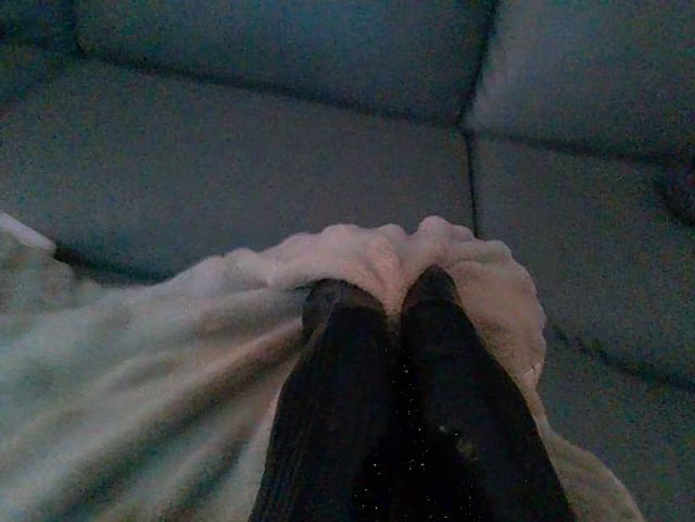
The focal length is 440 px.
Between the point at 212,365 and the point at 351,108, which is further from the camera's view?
the point at 351,108

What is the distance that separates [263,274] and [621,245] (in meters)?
0.409

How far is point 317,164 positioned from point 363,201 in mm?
65

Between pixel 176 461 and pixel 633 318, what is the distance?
0.379 metres

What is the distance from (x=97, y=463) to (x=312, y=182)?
1.184 feet

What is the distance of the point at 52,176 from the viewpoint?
387 millimetres

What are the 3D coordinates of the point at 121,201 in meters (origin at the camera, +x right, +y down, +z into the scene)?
(-0.197, -0.047, 0.377)

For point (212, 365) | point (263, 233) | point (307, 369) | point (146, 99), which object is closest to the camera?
point (307, 369)

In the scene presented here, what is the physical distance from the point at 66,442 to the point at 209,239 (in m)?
0.291

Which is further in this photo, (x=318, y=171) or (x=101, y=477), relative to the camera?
(x=318, y=171)

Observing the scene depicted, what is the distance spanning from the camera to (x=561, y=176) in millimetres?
476

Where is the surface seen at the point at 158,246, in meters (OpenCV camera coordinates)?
(-0.155, -0.008, 0.355)

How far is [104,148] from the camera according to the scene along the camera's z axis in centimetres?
41.8

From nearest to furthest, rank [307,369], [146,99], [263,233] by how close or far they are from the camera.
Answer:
[307,369]
[263,233]
[146,99]

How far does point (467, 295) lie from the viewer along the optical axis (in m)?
0.107

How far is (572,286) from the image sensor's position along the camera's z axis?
371 mm

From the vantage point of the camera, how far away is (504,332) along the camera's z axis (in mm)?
105

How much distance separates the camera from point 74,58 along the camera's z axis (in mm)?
523

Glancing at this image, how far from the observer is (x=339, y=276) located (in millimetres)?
92

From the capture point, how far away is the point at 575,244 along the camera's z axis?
40.7 cm

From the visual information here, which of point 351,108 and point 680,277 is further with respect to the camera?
point 351,108

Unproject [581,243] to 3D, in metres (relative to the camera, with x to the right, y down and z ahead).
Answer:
(0.219, -0.012, 0.408)

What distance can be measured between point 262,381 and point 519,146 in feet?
1.630
